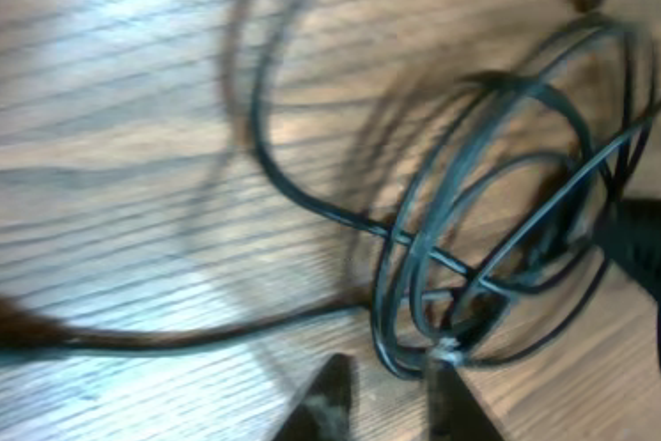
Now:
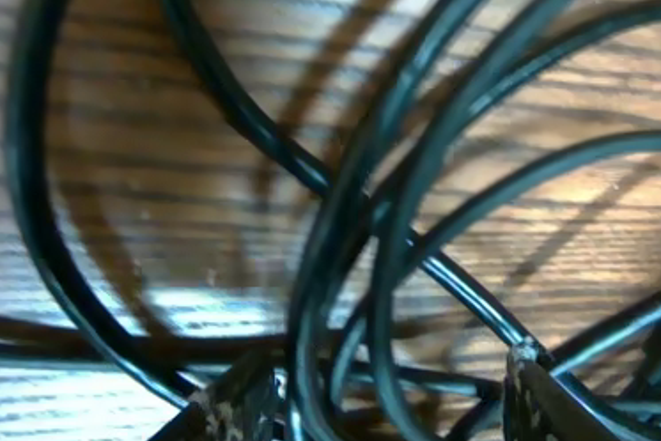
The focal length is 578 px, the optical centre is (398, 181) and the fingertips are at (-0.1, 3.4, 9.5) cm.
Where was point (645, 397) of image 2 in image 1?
[531, 274]
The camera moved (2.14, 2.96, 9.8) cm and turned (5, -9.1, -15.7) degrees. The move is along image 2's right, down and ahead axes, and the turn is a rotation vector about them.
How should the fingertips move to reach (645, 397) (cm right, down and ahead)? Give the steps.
In image 1: (531, 274)
Lens distortion: small
Without the rotation = (531, 274) rotated by (-5, 9.1, 15.7) degrees = (595, 380)
Disparity in x = 595 - 645 = -50 px
Pixels from centre = 595 - 398 = 197 px
Depth = (focal length · move right - pixels from centre · move ahead) / disparity = (578 · 2.14 - 197 · 9.8) / (-50) = (1236.92 - 1930.6) / (-50) = -693.68 / (-50) = 13.9 cm
Right of the camera = (x - centre x) · depth / focal length = (645 - 398) · 13.9 / 578 = 5.9 cm
Down from the camera = (y - centre y) · depth / focal length = (397 - 181) · 13.9 / 578 = 5.2 cm
From the fingertips = (right, down, depth) - fingertips = (5.9, 5.2, 13.9) - (-0.1, 3.4, 9.5) = (6.0, 1.8, 4.4) cm
Would the fingertips close on that exact spot? no
